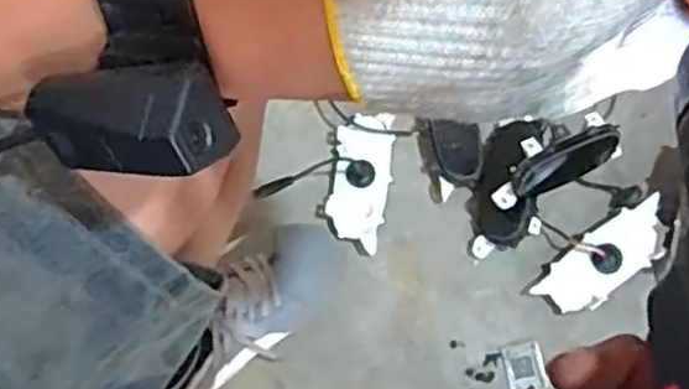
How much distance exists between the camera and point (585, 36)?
220 millimetres

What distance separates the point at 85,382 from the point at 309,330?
36.4 cm

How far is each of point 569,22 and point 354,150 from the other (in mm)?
603

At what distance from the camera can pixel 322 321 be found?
0.780 metres

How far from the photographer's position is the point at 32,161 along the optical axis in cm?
34.8

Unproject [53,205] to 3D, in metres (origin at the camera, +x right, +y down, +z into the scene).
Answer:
(-0.127, 0.005, 0.354)

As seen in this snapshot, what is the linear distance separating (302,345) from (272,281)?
7.9 centimetres

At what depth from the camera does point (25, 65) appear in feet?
0.976

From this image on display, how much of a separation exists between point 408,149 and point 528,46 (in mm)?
601

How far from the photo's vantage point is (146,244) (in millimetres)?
386

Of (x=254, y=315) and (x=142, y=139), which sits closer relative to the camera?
(x=142, y=139)

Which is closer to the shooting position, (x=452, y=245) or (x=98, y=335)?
(x=98, y=335)

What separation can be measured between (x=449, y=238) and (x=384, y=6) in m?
0.569

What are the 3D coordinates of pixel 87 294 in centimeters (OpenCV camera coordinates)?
(-12.3, 4.7, 38.6)

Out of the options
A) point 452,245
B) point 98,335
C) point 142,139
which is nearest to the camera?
point 142,139

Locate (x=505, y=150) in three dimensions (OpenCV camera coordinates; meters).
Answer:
(0.162, -0.044, 0.804)

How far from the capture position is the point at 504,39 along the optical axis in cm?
22.5

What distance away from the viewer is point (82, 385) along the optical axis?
1.402 feet

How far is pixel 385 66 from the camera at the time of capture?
0.249 m

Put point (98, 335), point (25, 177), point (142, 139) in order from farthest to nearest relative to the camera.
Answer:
point (98, 335)
point (25, 177)
point (142, 139)

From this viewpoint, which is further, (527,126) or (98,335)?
(527,126)

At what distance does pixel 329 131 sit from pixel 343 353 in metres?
0.223

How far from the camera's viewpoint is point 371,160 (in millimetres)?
811
